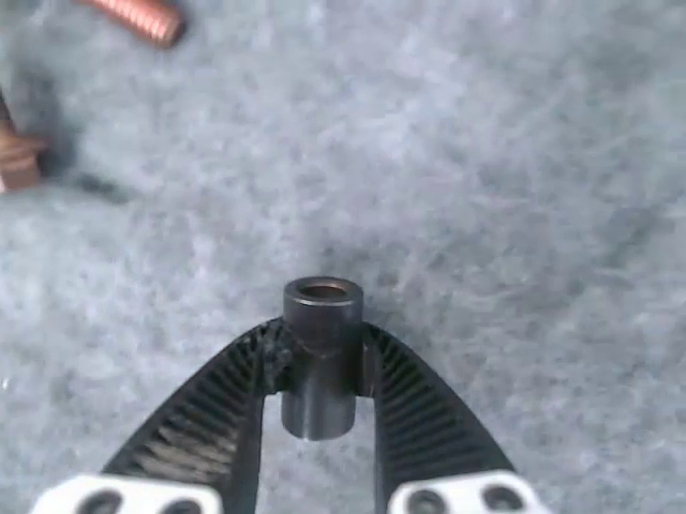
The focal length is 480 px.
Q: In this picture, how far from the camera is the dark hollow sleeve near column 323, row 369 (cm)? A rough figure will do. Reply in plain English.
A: The distance between the lens and the dark hollow sleeve near column 323, row 369 is 11 cm.
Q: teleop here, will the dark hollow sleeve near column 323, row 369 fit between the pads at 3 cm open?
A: yes
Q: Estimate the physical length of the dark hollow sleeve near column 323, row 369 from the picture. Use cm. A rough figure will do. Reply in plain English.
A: Measured along its longest side, the dark hollow sleeve near column 323, row 369 is about 4 cm.
